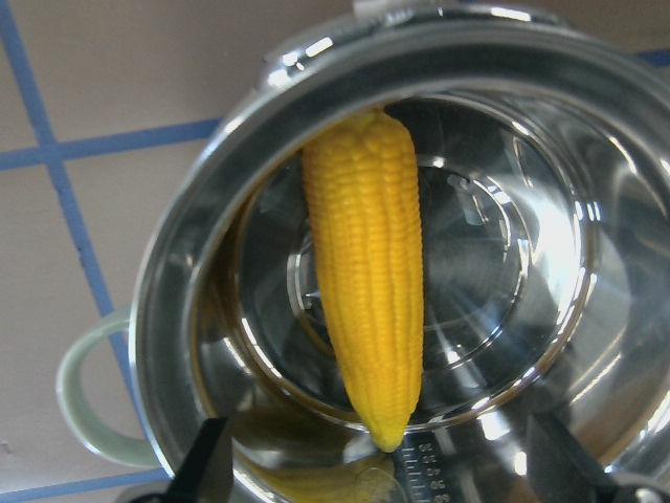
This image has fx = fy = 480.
In the robot's wrist image, does the tool tip move up or down to aim at the corn located at (359, 165)? Answer in a sentence.
The gripper, to aim squarely at the corn located at (359, 165), must move in the image up.

Would the hand remain short of the corn located at (359, 165) following a 8.1 centimeters forward move along its axis? Return a boolean.
false

